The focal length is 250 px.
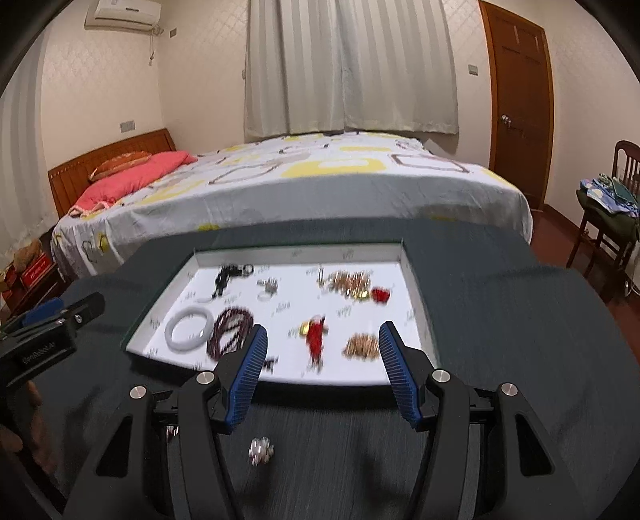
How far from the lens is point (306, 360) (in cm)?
22.3

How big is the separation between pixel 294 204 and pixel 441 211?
0.33 m

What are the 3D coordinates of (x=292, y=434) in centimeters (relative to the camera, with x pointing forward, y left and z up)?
(16.3, 2.5, -13.3)

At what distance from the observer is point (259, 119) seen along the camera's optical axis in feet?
5.30

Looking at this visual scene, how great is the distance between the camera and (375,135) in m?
1.49

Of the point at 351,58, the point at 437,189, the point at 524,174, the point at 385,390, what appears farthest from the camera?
the point at 524,174

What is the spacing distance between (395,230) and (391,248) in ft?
0.47

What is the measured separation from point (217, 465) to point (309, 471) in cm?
14.4

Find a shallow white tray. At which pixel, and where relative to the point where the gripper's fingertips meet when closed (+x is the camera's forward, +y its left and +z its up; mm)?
(410, 281), offset (152, -103, 20)

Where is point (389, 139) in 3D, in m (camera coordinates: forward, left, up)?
(1.280, -0.391, 0.764)

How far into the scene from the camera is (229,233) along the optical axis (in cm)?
52.7

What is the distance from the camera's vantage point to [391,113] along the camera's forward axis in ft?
4.85

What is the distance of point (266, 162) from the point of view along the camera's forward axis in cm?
82.1

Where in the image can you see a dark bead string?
[230,332]

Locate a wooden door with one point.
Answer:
[520, 100]

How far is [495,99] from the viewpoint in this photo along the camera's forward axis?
128.1cm

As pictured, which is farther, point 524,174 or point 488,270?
point 524,174

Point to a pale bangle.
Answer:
(189, 327)

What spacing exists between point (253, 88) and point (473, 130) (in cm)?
179.0

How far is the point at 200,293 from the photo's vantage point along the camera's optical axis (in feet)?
1.06

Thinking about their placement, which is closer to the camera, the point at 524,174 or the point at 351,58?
the point at 351,58
